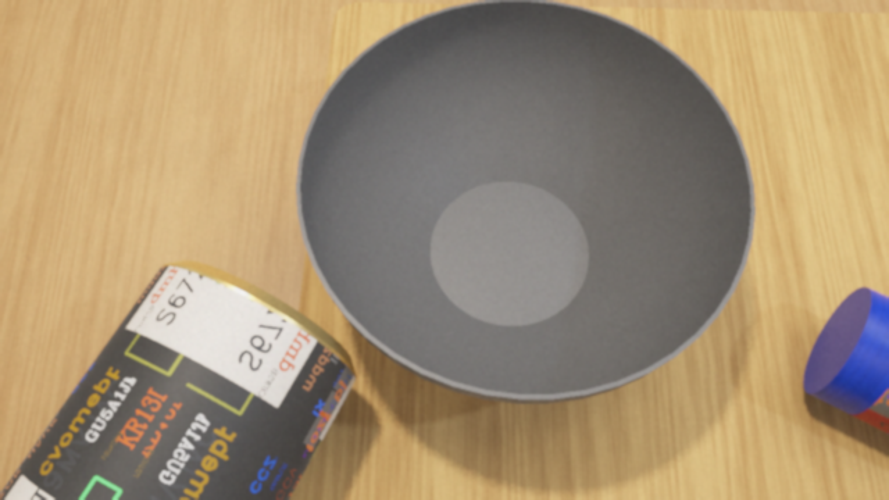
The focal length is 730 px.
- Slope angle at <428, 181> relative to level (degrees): 39
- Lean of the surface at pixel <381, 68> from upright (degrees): 13
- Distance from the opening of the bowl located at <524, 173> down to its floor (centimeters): 6
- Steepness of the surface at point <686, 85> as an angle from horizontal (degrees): 84
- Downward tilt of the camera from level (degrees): 66
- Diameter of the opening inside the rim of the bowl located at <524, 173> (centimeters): 15
